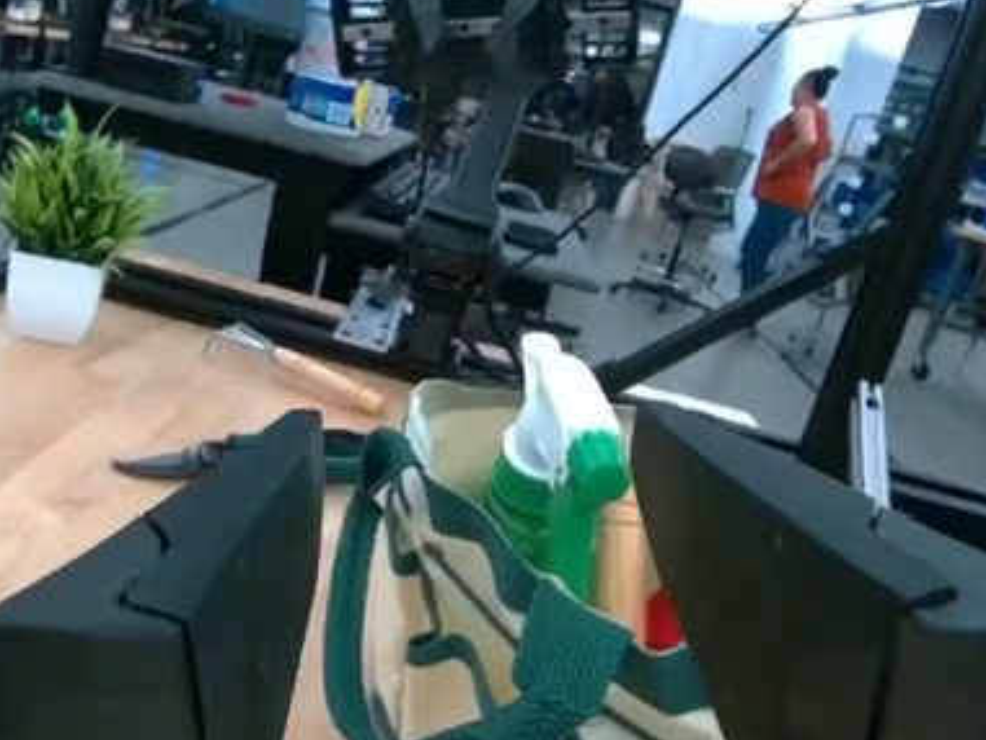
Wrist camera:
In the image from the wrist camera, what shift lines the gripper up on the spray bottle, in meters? 0.036 meters right and 0.075 meters down.
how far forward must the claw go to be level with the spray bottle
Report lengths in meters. 0.110 meters.
